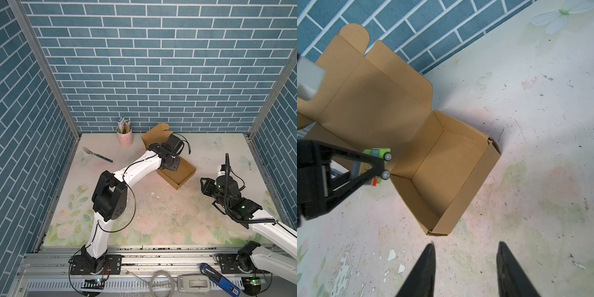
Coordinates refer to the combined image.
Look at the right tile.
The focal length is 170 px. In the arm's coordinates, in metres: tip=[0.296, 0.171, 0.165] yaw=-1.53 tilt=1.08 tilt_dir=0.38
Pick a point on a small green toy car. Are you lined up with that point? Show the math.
Small green toy car: at (377, 154)
Where the gripper would land if lowered vertically: (527, 254)
Gap right in the picture ≈ -0.139 m
Gap up in the picture ≈ 0.107 m
Picture right, in the arm's axes = (cos(yaw), sin(yaw)) = (cos(-1.53), sin(-1.53)) = (0.041, -0.999)
Picture up, in the arm's axes = (-sin(yaw), cos(yaw)) = (0.999, 0.041)
Move = gap right × picture right + gap up × picture up = -0.139 × (0.041, -0.999) + 0.107 × (0.999, 0.041) = (0.101, 0.143) m
New position = tip + move = (0.296, 0.171) + (0.101, 0.143) = (0.397, 0.314) m
Distance to move = √(0.101² + 0.143²) = 0.175 m
Lined up (within 0.02 m)? 0.175 ≥ 0.02, so no
